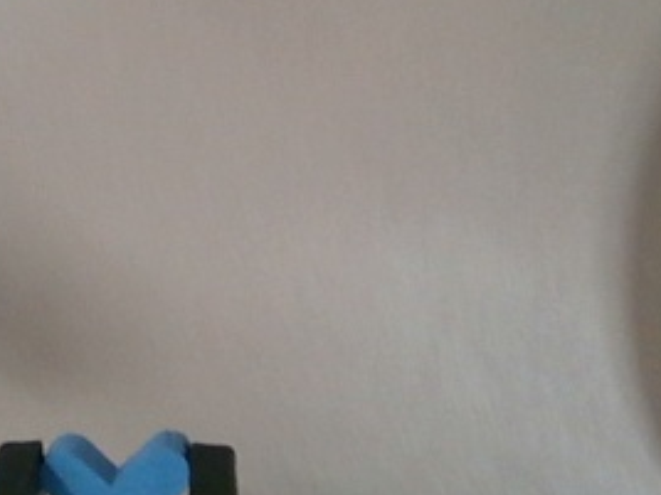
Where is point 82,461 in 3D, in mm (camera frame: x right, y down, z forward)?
(-40, 34, 152)

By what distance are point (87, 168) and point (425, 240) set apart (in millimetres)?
79

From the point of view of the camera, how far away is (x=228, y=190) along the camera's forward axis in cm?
21.6

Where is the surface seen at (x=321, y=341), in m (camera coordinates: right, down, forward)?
(-0.003, 0.021, 0.225)

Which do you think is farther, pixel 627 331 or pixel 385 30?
pixel 627 331

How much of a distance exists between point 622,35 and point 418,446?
0.352ft

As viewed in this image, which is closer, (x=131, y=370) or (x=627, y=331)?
(x=131, y=370)

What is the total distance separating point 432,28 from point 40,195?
0.097 meters

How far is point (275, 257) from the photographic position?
0.220m

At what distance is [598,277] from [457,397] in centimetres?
4.4

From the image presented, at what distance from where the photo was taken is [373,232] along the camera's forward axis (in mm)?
224

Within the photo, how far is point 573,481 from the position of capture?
0.795 ft

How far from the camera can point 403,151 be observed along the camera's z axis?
224 mm

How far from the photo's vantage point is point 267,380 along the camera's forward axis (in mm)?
223

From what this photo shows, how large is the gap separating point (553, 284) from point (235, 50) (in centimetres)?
9.2

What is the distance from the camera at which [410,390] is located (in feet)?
0.757

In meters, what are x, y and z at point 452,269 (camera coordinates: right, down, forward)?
(0.027, 0.005, 0.230)

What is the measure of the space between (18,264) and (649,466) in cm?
15.7

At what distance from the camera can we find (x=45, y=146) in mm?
205

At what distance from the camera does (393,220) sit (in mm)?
225

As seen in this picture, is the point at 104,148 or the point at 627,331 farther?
the point at 627,331
